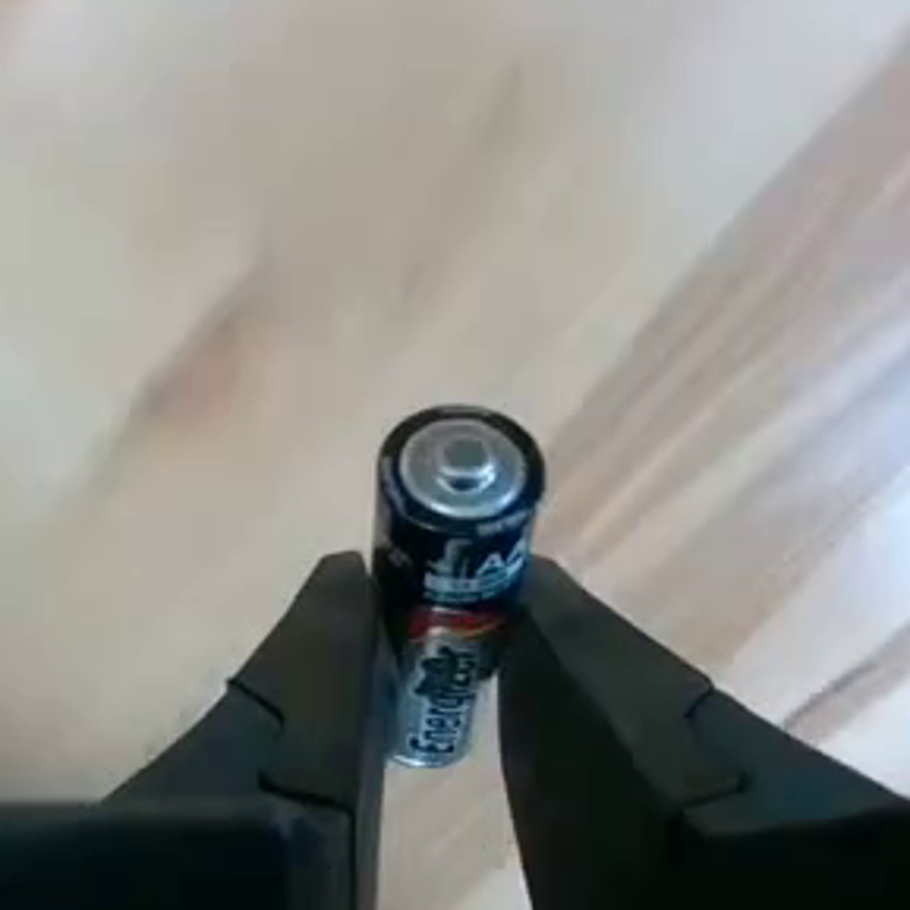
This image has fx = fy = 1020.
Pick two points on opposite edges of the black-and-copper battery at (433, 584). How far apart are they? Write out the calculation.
Real size ≈ 1.3 cm
Edges: (375, 581), (516, 590)
Apparent size = sqrt((516 - 375)^2 + (590 - 581)^2) = 141 px
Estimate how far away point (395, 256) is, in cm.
14.0
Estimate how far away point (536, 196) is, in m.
0.138
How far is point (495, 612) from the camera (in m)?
0.091
